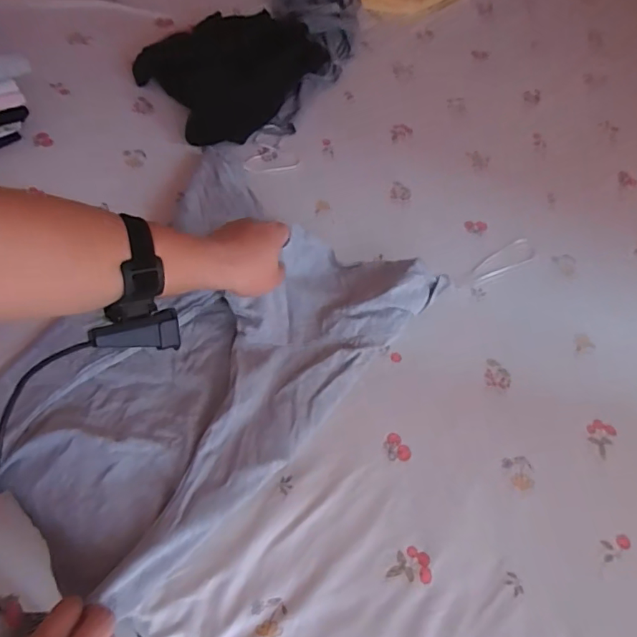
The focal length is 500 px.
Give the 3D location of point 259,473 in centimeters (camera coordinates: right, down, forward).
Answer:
(-5.6, 14.1, 43.9)

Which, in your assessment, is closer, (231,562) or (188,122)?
(231,562)

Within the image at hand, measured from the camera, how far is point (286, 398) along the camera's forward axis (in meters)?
0.491

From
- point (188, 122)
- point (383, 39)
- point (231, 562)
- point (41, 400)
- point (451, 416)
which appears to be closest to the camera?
point (231, 562)

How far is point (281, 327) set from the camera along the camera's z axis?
530 millimetres

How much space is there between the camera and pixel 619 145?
79.7cm

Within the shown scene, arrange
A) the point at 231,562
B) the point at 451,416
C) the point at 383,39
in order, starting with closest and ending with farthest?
the point at 231,562, the point at 451,416, the point at 383,39

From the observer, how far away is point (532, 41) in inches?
35.65

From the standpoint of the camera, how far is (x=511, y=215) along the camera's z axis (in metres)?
0.695

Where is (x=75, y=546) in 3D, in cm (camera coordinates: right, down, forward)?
(-22.1, 20.7, 41.5)

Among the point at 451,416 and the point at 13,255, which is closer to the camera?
the point at 13,255

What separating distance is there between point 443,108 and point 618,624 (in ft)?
2.240

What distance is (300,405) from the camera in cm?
48.1

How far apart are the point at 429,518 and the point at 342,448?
0.098m

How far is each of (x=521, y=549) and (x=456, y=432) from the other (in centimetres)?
11.6

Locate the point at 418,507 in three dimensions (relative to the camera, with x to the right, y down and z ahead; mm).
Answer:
(87, 173, 458)

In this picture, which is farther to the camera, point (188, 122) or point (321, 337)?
point (188, 122)

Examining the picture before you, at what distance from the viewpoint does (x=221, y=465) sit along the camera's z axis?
43.7 centimetres

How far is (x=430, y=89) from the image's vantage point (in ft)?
2.699

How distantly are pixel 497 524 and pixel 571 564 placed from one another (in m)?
0.064

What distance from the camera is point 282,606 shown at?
0.399m

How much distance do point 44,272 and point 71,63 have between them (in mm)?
538

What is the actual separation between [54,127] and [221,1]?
1.209 feet
